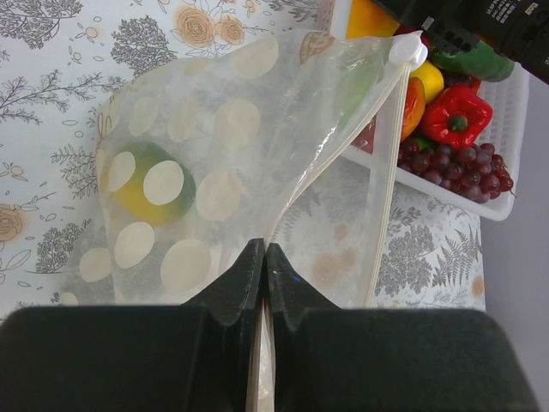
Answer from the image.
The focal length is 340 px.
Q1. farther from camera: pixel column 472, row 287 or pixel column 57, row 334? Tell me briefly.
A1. Probably pixel column 472, row 287.

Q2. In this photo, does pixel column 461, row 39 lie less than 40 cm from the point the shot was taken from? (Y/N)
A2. Y

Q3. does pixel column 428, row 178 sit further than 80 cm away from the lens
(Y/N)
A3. N

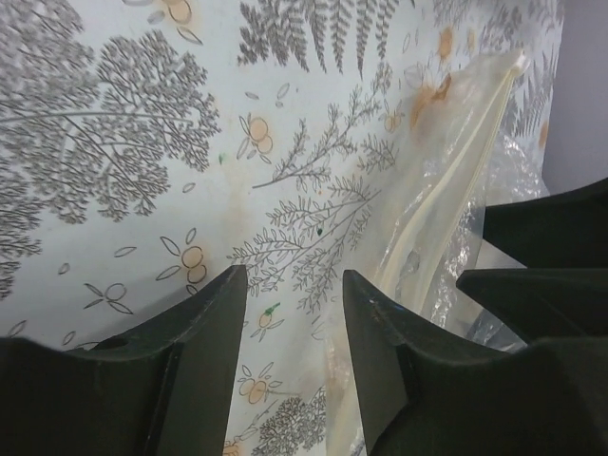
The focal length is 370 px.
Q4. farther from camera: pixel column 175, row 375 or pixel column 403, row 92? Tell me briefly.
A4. Probably pixel column 403, row 92.

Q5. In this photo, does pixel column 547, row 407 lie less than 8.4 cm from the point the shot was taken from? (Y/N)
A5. Y

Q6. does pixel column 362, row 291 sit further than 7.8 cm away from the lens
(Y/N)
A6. Y

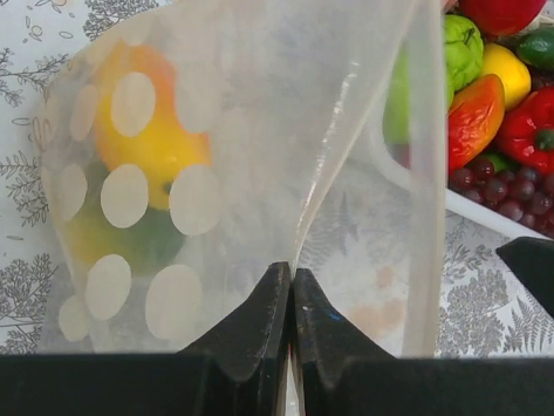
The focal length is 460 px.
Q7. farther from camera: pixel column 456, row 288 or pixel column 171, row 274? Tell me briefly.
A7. Probably pixel column 456, row 288.

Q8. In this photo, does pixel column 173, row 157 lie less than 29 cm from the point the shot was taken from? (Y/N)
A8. Y

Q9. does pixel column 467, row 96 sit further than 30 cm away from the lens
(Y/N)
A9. Y

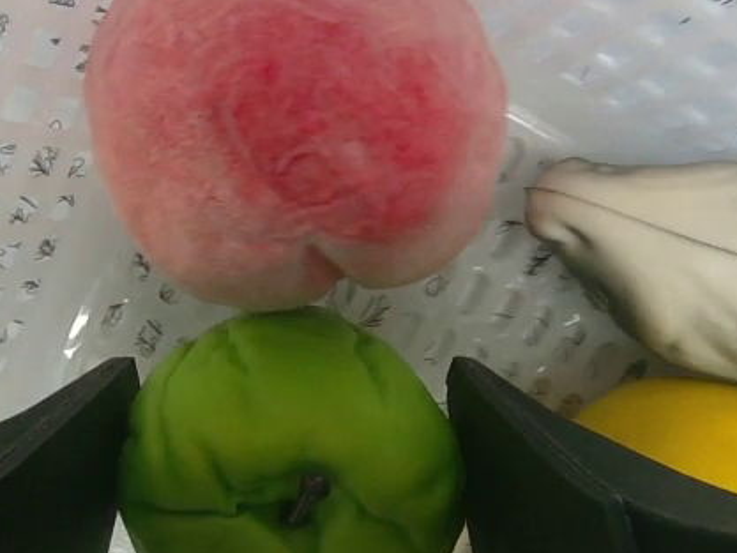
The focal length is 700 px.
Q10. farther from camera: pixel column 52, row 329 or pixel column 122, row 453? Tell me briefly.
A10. Probably pixel column 52, row 329.

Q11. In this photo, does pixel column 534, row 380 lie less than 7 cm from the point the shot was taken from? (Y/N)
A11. N

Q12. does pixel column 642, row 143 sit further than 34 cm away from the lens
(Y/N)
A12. N

